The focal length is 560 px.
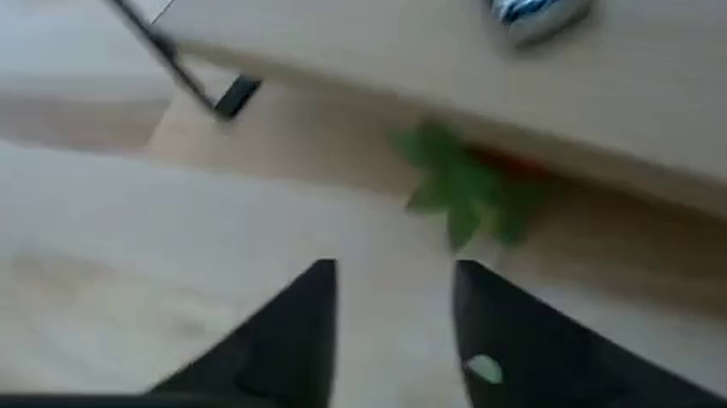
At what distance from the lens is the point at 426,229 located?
0.529 ft

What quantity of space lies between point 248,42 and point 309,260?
2.65 inches

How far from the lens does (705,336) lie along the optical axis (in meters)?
0.124

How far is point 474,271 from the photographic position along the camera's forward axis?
3.96 inches

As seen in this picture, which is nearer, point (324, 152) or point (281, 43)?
point (281, 43)

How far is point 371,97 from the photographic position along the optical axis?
0.140 metres

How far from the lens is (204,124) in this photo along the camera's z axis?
0.222 meters

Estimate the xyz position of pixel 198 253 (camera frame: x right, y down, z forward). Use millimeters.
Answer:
(-56, 17, 189)

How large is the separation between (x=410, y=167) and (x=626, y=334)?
75 millimetres

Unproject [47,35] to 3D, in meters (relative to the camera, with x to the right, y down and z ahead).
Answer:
(-0.185, -0.099, 0.316)

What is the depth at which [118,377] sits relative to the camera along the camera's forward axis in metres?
0.176

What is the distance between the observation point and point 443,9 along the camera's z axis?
137 mm

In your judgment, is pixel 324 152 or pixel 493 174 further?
pixel 324 152

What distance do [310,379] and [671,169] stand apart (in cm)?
7.2

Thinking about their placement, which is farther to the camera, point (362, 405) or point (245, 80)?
point (245, 80)

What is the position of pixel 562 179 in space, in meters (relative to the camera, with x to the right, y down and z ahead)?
(0.054, -0.007, 0.153)

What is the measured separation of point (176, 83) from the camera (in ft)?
0.797

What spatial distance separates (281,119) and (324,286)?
126 millimetres

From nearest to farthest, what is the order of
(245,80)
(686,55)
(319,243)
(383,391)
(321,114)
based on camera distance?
(686,55), (383,391), (319,243), (321,114), (245,80)

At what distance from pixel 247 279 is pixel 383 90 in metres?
0.078

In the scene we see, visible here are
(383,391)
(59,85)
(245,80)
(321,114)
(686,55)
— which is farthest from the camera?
(59,85)

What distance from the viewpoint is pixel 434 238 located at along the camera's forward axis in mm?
159
